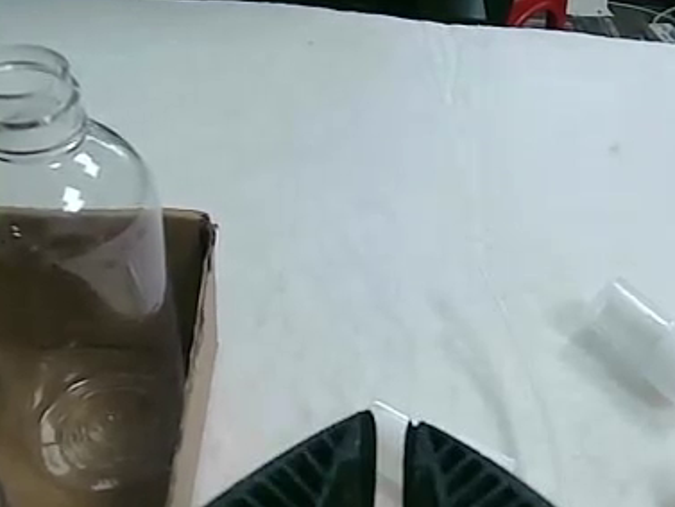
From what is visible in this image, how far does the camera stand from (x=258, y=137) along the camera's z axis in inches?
13.14

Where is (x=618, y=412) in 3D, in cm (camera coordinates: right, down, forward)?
(8.7, 4.9, 23.9)

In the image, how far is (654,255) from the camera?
294 mm

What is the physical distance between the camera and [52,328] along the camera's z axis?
0.580 ft

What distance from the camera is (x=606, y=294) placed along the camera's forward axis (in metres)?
0.253

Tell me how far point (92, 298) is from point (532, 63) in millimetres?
277

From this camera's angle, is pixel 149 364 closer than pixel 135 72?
Yes

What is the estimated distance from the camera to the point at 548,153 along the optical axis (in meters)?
0.337

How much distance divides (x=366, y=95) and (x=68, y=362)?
209mm

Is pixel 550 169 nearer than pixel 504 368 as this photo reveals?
No

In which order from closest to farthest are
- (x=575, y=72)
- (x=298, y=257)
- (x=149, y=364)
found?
(x=149, y=364) → (x=298, y=257) → (x=575, y=72)

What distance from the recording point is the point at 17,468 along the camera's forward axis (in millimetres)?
217

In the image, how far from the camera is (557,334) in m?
0.262

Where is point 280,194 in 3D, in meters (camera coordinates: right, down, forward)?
(-0.021, -0.022, 0.309)

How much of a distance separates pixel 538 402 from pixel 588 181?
119mm

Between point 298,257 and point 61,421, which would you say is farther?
point 298,257

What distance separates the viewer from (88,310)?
0.573 ft

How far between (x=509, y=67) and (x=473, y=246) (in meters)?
0.130

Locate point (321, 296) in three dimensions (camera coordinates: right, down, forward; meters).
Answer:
(-0.005, 0.014, 0.270)

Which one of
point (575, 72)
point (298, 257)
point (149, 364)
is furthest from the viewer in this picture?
point (575, 72)

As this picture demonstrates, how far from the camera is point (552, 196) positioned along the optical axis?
31.7cm

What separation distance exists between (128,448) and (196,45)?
21.7 cm

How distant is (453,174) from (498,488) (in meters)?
0.223
